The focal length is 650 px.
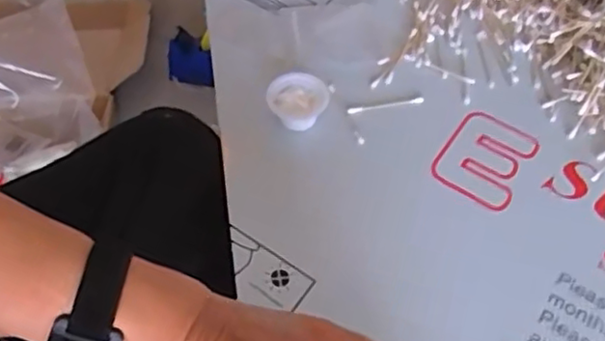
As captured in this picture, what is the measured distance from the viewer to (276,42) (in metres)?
0.630

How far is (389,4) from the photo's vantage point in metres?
0.675

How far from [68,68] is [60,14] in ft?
0.386

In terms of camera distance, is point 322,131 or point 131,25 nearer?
point 322,131

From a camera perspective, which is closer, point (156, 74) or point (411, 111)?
point (411, 111)

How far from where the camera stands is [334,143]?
577 mm

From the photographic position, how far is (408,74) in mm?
617

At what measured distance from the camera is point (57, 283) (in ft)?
1.100

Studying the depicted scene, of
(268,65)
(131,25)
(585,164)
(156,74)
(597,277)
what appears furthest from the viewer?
(131,25)

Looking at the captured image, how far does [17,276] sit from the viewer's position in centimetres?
32.9

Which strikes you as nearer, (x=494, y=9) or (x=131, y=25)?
(x=494, y=9)

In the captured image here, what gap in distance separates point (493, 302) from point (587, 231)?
109 mm

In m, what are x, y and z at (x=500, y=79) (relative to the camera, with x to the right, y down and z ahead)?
(0.190, -0.088, 0.621)

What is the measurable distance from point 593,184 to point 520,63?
14.7 centimetres

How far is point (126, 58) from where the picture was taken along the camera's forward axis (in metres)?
1.305

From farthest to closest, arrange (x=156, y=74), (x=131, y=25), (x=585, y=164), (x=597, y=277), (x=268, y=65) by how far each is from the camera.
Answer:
(x=131, y=25), (x=156, y=74), (x=268, y=65), (x=585, y=164), (x=597, y=277)

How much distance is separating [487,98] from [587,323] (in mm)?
217

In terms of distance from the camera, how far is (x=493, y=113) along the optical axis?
596mm

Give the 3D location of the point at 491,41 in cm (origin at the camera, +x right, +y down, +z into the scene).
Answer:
(19.1, -13.1, 64.7)

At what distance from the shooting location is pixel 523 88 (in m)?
0.617

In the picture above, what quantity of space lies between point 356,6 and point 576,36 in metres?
0.217

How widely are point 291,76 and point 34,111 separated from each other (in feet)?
2.215

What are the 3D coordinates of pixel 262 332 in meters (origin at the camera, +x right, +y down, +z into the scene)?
(-0.021, 0.082, 0.346)
